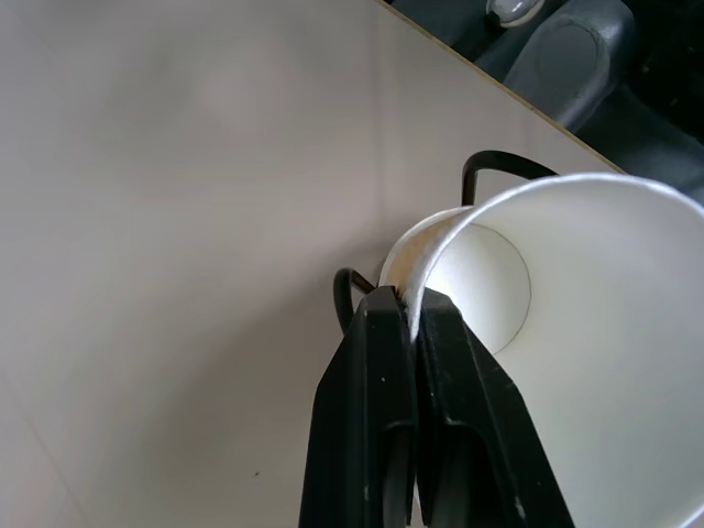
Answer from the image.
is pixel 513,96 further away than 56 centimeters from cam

no

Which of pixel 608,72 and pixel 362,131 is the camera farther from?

pixel 608,72

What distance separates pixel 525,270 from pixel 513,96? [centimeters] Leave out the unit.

17.2

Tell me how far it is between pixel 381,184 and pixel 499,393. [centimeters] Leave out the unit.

24.0

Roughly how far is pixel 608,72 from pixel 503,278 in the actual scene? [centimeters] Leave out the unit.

33.0

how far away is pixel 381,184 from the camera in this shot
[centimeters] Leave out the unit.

29.2

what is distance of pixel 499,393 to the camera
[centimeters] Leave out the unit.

6.3

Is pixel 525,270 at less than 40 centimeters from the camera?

yes

